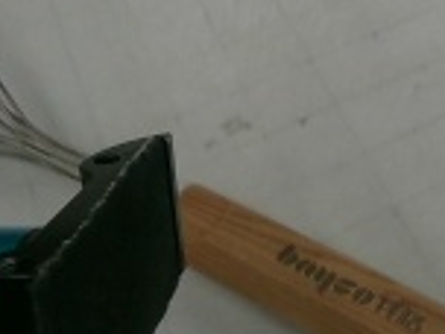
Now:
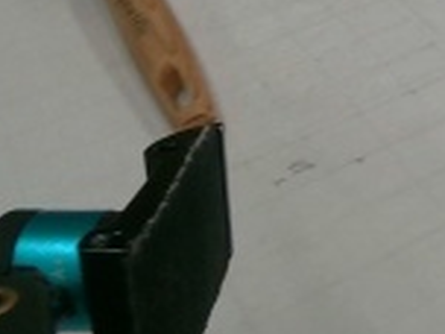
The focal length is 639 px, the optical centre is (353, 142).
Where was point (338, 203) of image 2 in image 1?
[271, 175]
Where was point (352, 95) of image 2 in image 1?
[305, 34]
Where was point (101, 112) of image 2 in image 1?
[22, 42]
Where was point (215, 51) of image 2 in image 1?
out of view
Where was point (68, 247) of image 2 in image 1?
on the gripper
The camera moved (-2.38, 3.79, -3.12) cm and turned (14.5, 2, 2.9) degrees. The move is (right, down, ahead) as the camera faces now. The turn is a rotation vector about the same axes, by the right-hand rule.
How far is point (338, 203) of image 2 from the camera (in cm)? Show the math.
Same point in image 1: (271, 175)
Lens distortion: small
Without the rotation = (271, 175) rotated by (-14.5, -2, -2.9) degrees = (250, 349)
Parallax in y = 349 - 203 = 146 px
Pixels from centre = 349 - 142 = 207 px
Depth = (focal length * move down - pixels from centre * move ahead) / parallax = (639 * 3.79 - 207 * (-3.12)) / 146 = (2421.81 - (-645.84)) / 146 = 3067.65 / 146 = 21.0 cm
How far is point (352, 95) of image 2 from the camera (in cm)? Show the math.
Same point in image 1: (305, 34)
Lens distortion: small
Without the rotation = (305, 34) rotated by (-14.5, -2, -2.9) degrees = (282, 200)
Parallax in y = 200 - 95 = 105 px
Pixels from centre = 200 - 142 = 58 px
Depth = (focal length * move down - pixels from centre * move ahead) / parallax = (639 * 3.79 - 58 * (-3.12)) / 105 = (2421.81 - (-180.96)) / 105 = 2602.77 / 105 = 24.8 cm
